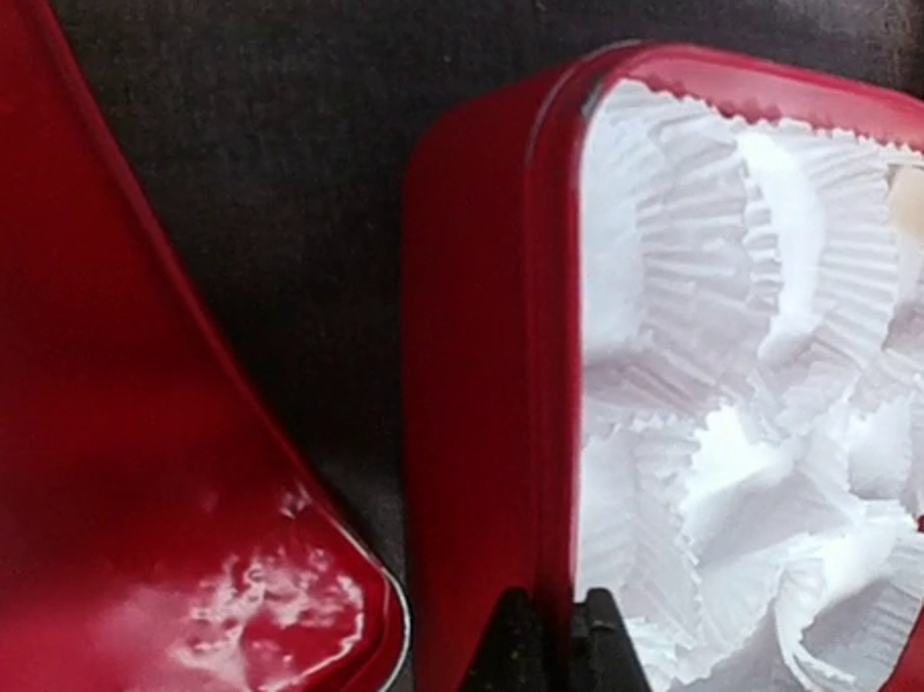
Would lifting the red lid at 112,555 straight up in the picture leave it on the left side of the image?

Yes.

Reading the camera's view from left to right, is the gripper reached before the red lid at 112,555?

No.

